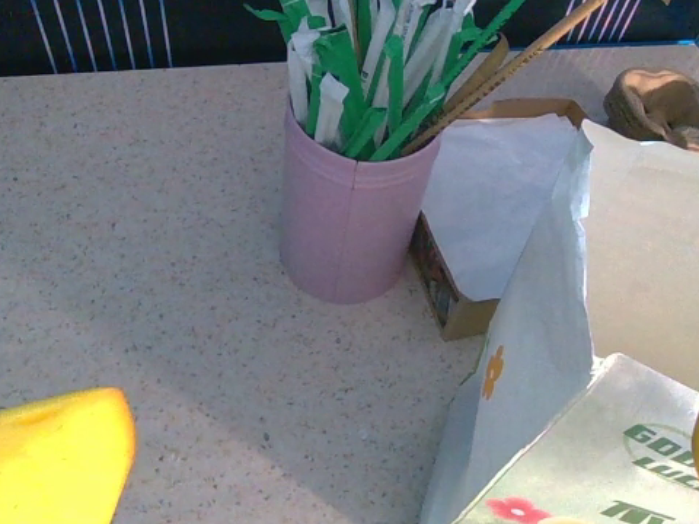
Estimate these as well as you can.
the brown box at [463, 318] offset from fingertips along pointing direction ... 27cm.
lateral correction for the brown box ... Right.
